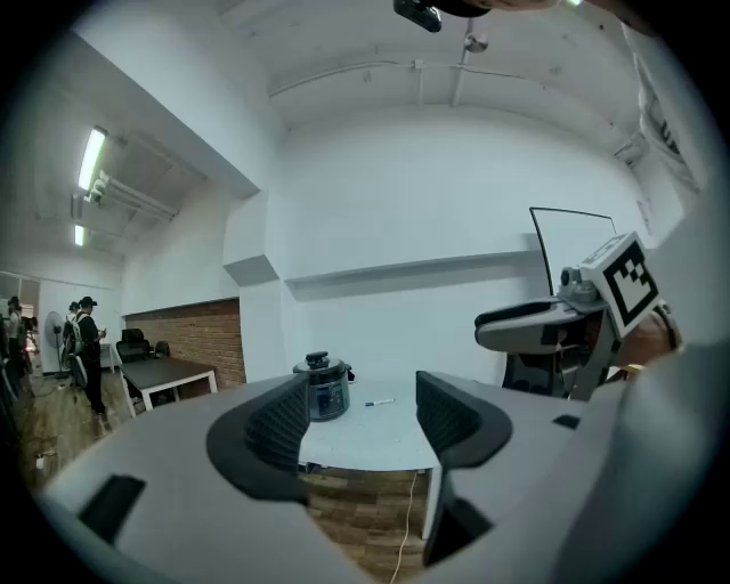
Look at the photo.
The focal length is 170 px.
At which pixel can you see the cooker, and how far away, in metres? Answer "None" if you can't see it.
324,388, 0.612 metres
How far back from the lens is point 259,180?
0.984 metres
